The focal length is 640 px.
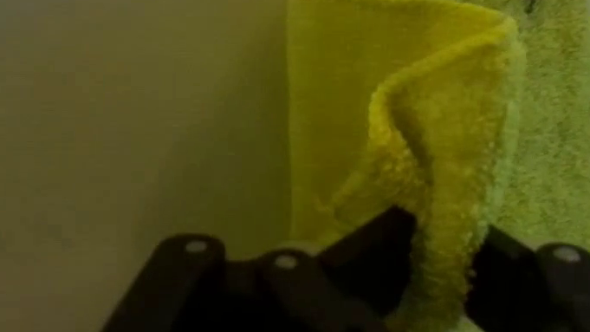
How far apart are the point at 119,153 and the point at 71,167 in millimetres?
14

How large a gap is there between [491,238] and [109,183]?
0.111 m

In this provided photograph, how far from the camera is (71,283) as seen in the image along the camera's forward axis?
0.623 feet

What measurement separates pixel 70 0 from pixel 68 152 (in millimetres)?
43

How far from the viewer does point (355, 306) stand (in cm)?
10.9

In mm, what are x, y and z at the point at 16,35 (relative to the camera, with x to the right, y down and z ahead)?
(-76, -36, 173)

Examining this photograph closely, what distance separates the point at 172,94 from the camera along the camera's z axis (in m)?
0.192

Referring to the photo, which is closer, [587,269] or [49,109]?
[587,269]

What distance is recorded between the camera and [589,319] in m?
0.099

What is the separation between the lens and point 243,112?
20.2 centimetres

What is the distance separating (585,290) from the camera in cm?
11.4

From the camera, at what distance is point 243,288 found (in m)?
0.124

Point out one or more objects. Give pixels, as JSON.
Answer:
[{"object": "yellow-green cloth", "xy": [448, 108]}]

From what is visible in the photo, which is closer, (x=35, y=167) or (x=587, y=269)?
(x=587, y=269)

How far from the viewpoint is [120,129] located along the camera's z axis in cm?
18.8

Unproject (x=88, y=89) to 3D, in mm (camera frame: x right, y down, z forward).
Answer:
(-59, -22, 183)

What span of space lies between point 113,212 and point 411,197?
0.092 meters
